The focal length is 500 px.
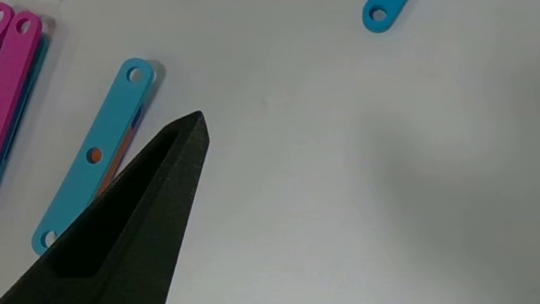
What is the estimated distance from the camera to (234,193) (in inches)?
11.06

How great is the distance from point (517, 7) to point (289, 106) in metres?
0.136

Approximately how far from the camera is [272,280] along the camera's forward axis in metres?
0.265

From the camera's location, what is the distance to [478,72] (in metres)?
0.253

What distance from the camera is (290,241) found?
266mm

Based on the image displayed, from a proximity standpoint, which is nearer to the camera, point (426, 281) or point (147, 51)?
point (426, 281)

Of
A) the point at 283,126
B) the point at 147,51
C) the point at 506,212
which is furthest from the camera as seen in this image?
the point at 147,51

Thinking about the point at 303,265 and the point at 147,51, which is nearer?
the point at 303,265

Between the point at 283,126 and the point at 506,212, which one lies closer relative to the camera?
the point at 506,212

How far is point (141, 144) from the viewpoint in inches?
11.93

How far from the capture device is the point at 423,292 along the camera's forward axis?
241mm

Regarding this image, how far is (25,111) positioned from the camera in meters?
0.331

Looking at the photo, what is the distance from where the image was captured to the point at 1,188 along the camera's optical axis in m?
0.325

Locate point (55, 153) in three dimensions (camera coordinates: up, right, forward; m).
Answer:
(-0.001, -0.122, 0.319)

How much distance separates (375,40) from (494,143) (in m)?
0.086

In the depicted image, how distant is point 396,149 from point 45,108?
211 mm

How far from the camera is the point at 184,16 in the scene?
12.27 inches

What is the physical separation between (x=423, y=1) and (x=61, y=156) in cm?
22.7

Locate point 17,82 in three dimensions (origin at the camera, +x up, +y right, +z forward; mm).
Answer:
(41, -144, 321)

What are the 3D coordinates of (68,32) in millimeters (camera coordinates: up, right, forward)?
(73, -121, 333)

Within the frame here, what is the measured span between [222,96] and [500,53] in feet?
0.512

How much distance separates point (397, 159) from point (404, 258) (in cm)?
5.1

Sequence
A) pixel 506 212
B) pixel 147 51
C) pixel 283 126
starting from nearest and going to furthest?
1. pixel 506 212
2. pixel 283 126
3. pixel 147 51
